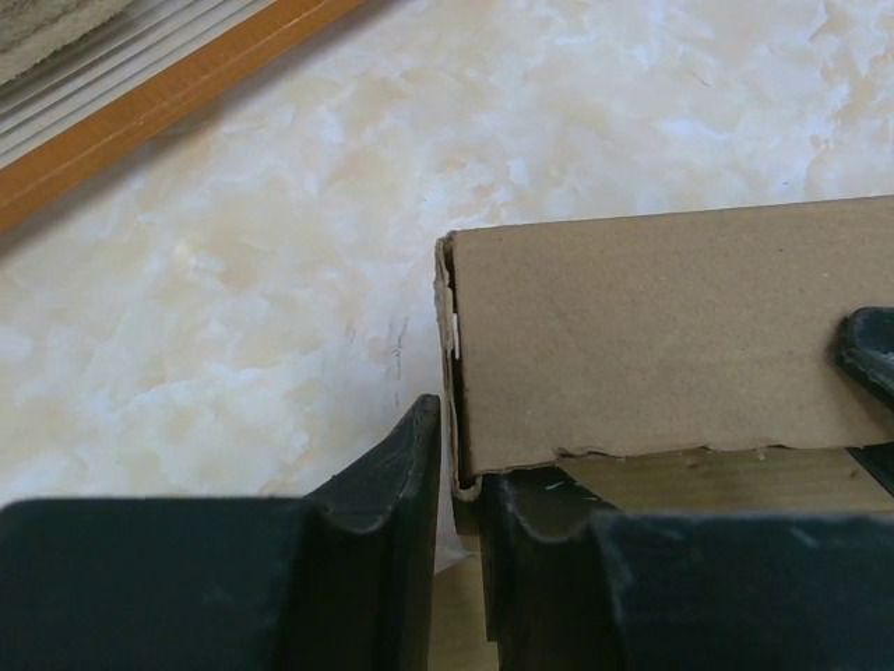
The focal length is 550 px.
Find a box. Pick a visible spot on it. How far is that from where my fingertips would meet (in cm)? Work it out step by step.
Where the fingertips would meet: at (457, 406), depth ≈ 14.9 cm
Box: at (665, 334), depth ≈ 9.8 cm
Ahead = object depth - fingertip depth = 9.8 - 14.9 = -5.1 cm
Right of the fingertips ≈ 3.7 cm
Down from the fingertips ≈ -1.9 cm
Straight-line distance = √(ahead² + right² + down²) = √((-5.1)² + 3.7² + (-1.9)²) = 6.6 cm
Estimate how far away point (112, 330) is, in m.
0.20
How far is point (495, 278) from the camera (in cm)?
10.4
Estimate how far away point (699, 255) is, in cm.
10.4
